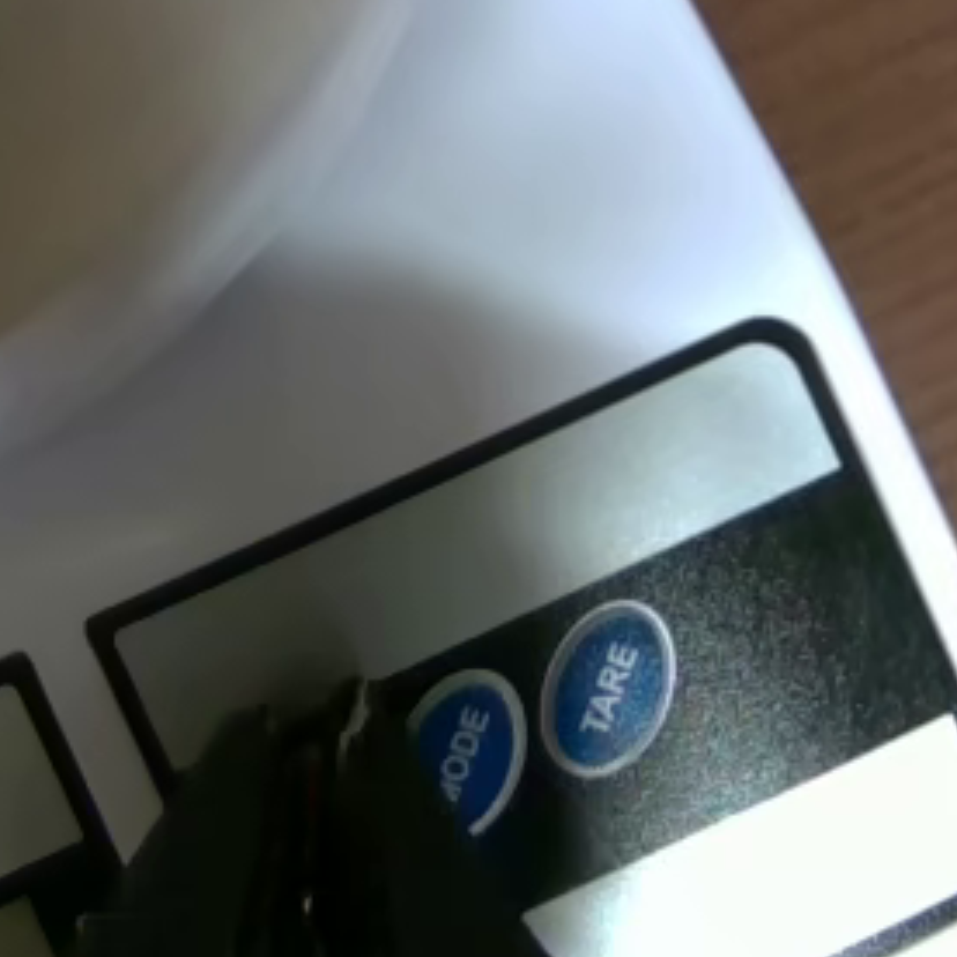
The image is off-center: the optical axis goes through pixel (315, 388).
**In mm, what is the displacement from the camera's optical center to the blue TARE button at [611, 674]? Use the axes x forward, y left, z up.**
(97, -25, -25)

